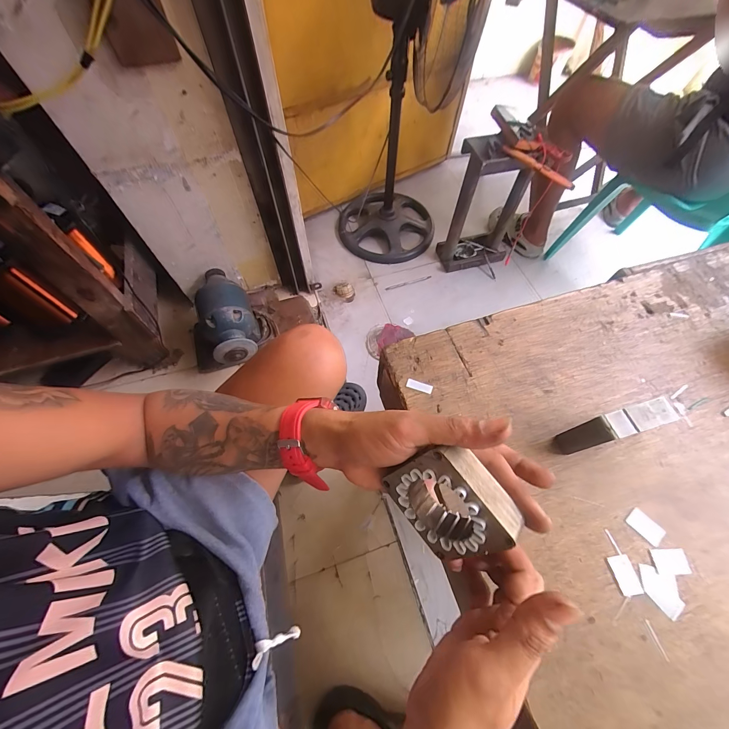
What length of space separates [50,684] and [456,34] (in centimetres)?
134.2

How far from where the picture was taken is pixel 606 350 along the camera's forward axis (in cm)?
40.1

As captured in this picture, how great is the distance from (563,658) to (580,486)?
146 millimetres

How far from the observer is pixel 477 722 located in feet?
0.558

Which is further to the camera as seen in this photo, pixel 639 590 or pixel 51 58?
pixel 51 58

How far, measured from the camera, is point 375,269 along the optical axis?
1327mm

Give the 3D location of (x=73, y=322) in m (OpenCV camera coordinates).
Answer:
(-0.767, -0.111, 0.832)

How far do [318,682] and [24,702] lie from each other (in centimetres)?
59.1

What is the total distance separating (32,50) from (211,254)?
446mm

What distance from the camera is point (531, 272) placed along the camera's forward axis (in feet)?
4.502

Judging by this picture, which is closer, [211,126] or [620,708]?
[620,708]

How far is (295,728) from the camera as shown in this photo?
0.421 m

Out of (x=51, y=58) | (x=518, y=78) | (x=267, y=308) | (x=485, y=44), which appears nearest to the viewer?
(x=51, y=58)

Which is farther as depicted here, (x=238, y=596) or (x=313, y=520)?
(x=313, y=520)

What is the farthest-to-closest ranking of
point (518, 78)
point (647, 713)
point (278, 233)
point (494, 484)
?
point (518, 78) → point (278, 233) → point (647, 713) → point (494, 484)

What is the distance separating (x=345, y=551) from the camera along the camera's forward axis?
2.375 ft

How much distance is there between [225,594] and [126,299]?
68.2 cm

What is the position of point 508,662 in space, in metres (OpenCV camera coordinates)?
(0.078, 0.161, 0.171)

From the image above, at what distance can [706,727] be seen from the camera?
0.811 feet

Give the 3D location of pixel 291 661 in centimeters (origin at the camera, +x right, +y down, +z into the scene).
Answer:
(-11.0, 44.5, 47.2)

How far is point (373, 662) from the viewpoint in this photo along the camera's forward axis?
0.617 metres

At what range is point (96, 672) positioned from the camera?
0.232m

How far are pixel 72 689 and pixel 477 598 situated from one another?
0.970 feet
